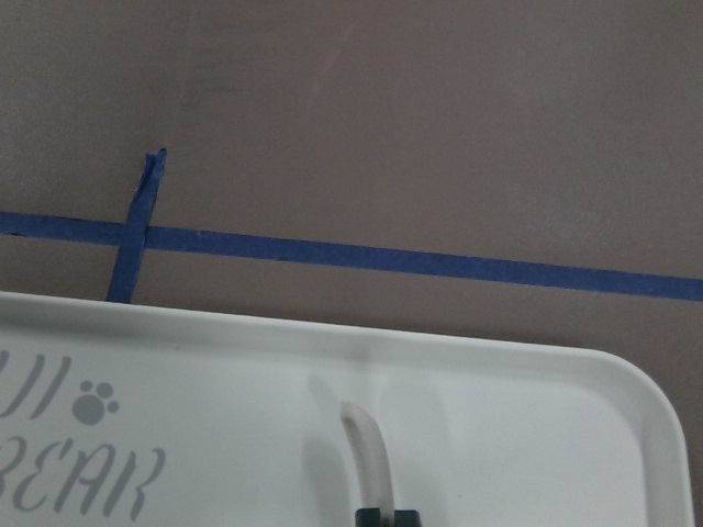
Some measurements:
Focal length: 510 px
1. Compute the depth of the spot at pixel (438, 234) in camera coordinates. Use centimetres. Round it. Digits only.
22
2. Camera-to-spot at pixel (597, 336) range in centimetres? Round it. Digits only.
21
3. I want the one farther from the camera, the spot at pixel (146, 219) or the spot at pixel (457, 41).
spot at pixel (457, 41)
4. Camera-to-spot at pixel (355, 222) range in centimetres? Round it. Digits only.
22
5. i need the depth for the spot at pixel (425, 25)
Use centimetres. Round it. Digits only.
26
